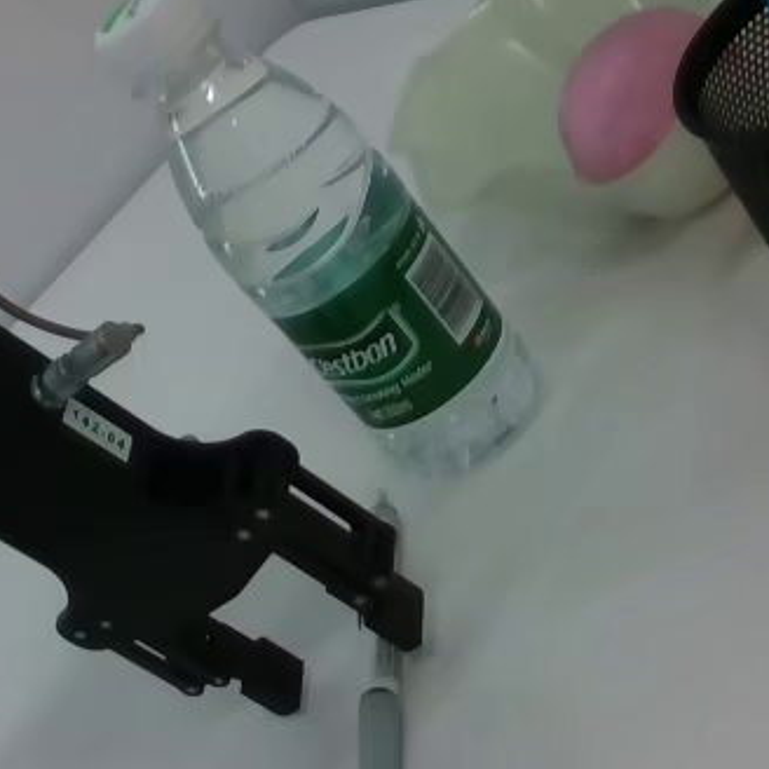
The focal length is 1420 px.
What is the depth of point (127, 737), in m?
0.491
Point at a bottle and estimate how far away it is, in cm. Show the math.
Location: (331, 259)
Endpoints: (121, 4), (504, 442)
Span in the image = √((504 − 121)² + (442 − 4)²) = 582 px
Actual span ≈ 17.9 cm
Distance = focal length × actual span / span in the image = 1420 × 17.9 / 582 = 43.7 cm
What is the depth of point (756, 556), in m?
0.363
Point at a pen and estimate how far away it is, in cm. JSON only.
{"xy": [378, 763], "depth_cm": 38.9}
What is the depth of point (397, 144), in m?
0.539
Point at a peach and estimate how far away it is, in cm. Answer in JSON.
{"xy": [629, 97], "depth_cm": 46.1}
